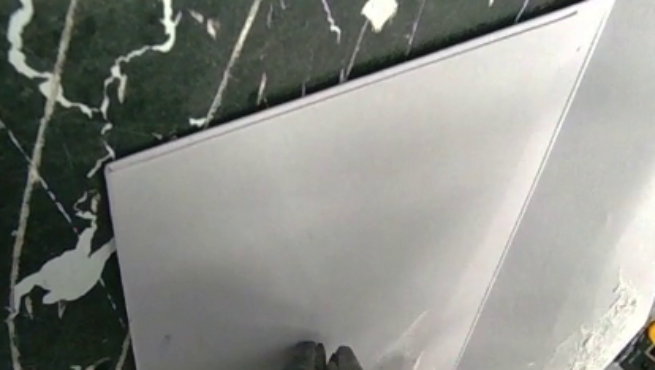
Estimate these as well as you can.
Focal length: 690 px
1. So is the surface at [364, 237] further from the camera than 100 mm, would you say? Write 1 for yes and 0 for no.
1
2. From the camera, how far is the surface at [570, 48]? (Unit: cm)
Roughly 14.0 cm.
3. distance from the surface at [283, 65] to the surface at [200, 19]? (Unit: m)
Roughly 0.016 m.
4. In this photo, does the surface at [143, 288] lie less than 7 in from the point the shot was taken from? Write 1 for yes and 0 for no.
1
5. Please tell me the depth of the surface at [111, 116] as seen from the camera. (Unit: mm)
Roughly 80 mm.
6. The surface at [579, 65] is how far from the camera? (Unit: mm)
Roughly 146 mm.
